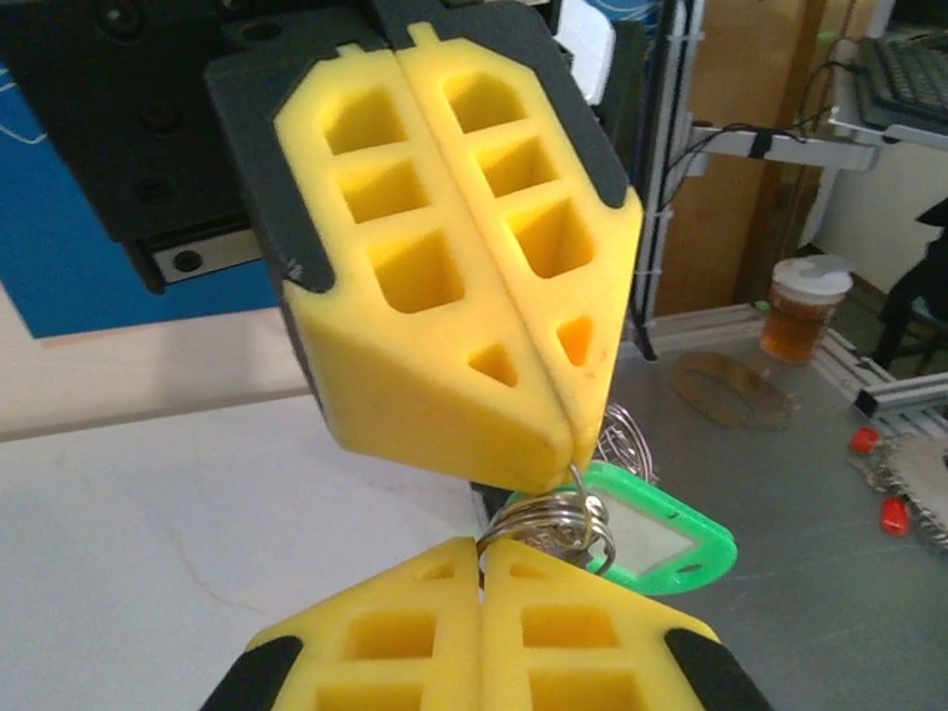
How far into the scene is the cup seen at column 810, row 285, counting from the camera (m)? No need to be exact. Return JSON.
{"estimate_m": 0.74}
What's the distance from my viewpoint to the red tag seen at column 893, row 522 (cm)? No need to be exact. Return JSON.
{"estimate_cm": 59}
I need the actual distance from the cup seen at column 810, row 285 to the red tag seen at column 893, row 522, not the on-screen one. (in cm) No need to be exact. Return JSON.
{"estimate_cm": 30}
